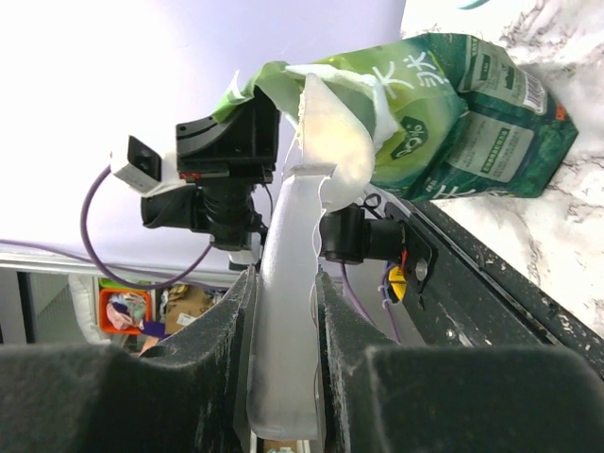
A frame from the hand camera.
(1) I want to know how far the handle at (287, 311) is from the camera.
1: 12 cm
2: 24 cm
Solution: 1
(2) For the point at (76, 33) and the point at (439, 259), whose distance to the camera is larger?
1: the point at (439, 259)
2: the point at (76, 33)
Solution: 2
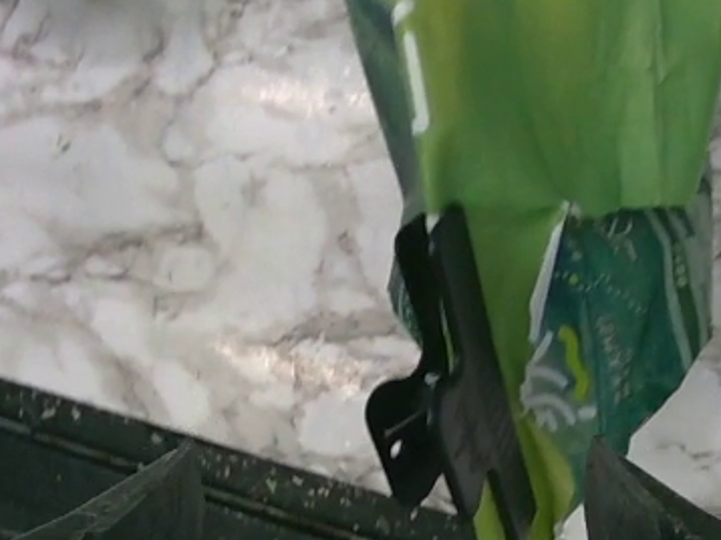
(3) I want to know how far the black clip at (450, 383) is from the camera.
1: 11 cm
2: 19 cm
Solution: 2
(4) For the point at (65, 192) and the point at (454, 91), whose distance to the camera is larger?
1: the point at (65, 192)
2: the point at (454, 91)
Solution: 1
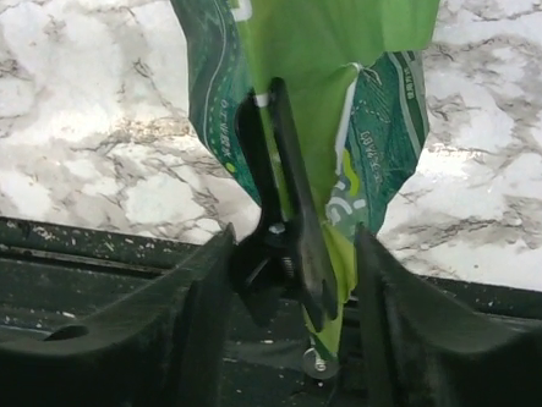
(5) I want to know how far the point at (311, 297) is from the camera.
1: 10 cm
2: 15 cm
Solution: 2
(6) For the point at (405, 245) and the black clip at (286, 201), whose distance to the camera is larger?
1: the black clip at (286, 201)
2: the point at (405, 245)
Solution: 2
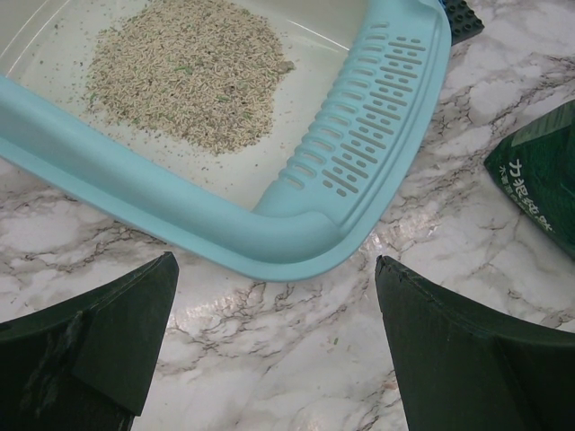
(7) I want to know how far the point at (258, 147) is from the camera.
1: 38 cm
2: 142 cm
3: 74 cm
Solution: 1
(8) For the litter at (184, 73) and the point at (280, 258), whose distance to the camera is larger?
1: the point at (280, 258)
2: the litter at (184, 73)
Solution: 2
